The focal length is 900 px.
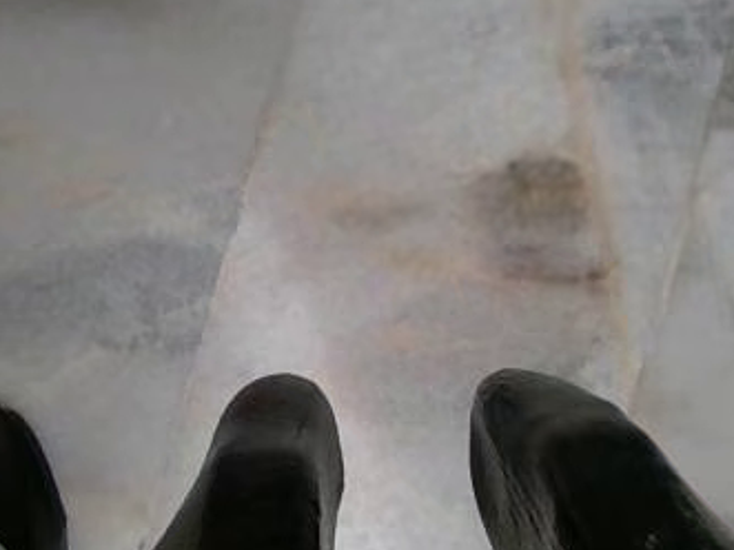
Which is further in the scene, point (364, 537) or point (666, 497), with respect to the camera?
point (364, 537)

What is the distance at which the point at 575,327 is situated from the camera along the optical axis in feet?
2.259

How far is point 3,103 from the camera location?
2.043 feet

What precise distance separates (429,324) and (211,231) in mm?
173

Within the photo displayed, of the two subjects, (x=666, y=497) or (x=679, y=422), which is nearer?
(x=666, y=497)

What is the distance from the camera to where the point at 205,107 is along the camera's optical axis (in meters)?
0.647

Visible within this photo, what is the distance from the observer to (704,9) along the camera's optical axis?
723 mm

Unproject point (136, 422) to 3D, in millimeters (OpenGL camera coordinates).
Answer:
(-165, -105, -624)

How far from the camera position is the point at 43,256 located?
62.0 cm

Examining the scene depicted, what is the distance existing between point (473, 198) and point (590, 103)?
0.118m

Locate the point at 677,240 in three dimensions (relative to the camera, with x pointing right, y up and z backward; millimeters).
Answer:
(236, 25, -707)

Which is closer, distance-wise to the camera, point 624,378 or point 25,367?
point 25,367

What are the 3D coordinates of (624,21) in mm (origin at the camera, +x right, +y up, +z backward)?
(194, 191, -710)

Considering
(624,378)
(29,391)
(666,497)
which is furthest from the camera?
(624,378)

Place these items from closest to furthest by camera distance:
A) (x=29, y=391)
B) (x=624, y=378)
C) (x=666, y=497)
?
(x=666, y=497)
(x=29, y=391)
(x=624, y=378)

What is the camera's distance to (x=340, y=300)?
2.153 feet

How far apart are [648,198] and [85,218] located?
0.421m

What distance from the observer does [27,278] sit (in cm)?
61.7

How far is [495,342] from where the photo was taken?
0.676 meters

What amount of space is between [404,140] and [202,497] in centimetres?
61.0

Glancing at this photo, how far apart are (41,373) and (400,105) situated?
0.324 metres

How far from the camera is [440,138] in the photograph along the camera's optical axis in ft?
2.221

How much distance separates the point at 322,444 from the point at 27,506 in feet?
1.828
